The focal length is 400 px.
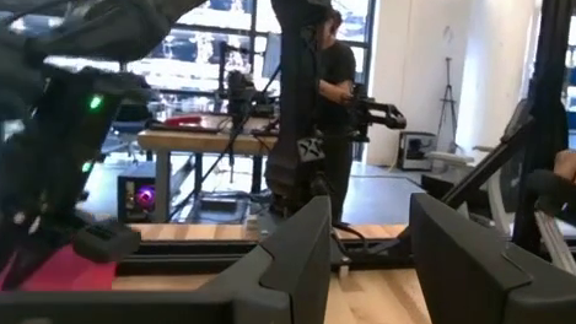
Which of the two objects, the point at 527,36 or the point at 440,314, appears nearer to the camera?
the point at 440,314

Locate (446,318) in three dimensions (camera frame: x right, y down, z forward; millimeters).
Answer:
(32, 32, 79)

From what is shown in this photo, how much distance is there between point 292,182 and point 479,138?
3839 mm

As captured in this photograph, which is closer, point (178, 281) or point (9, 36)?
point (9, 36)

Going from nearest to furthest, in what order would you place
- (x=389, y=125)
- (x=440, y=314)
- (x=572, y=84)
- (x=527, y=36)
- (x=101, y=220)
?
(x=440, y=314) < (x=101, y=220) < (x=389, y=125) < (x=527, y=36) < (x=572, y=84)

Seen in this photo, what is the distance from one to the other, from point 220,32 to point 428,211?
411.0cm

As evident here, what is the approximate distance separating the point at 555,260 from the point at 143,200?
2133 millimetres

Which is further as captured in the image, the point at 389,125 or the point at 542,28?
the point at 389,125

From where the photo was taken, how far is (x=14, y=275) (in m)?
0.371

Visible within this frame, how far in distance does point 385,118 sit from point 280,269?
1.737m

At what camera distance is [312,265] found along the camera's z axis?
0.238 ft

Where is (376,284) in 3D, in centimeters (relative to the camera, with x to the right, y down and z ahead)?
(12.1, 16.6, 53.8)

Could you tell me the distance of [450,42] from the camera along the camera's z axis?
425.3 centimetres

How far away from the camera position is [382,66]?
4.336 metres

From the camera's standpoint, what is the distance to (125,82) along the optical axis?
36.7 centimetres

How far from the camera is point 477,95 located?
3.856m

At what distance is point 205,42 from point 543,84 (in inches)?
145.03

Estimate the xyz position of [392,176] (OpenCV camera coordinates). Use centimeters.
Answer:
(116.2, 15.7, 432.6)

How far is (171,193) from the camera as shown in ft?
6.489

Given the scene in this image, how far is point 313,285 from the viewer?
0.247 feet

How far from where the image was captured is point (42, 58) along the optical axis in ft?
1.055

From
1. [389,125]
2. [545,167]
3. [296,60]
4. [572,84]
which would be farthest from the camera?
[572,84]

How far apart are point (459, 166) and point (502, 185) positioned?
0.230 metres
